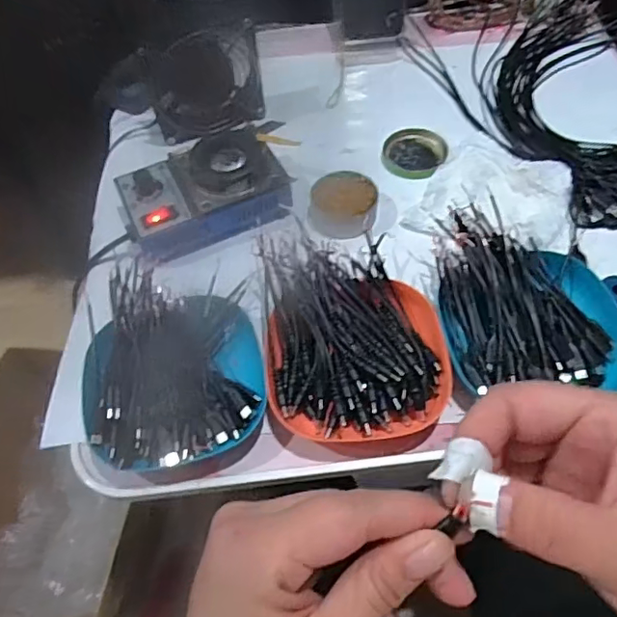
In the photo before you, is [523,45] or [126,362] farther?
[523,45]

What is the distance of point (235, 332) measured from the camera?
465 millimetres

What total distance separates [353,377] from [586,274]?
0.707 ft

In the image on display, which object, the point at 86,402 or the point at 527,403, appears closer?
the point at 527,403

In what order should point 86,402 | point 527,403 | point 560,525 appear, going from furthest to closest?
point 86,402, point 527,403, point 560,525

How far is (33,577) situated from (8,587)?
0.029 meters

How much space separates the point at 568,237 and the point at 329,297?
0.786 ft

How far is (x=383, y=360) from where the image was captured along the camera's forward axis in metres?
0.423

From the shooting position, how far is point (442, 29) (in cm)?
71.4

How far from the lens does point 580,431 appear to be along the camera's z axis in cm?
19.9

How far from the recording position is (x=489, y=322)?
0.445 meters

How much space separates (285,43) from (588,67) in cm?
36.0

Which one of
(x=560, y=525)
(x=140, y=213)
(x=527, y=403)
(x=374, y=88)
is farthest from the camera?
(x=374, y=88)

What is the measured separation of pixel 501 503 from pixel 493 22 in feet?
2.281

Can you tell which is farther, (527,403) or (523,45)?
(523,45)

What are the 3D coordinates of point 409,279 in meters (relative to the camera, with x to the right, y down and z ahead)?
(0.091, -0.026, 0.504)

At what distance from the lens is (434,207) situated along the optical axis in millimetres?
535

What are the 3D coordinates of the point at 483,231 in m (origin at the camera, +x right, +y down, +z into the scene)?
(0.145, -0.063, 0.463)

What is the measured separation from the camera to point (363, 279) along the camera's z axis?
18.23 inches

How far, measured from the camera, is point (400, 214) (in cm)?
54.0

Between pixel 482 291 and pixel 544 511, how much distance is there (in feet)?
0.971

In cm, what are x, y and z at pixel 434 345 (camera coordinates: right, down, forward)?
(9.9, 2.9, 44.3)

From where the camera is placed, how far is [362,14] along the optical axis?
27.23 inches
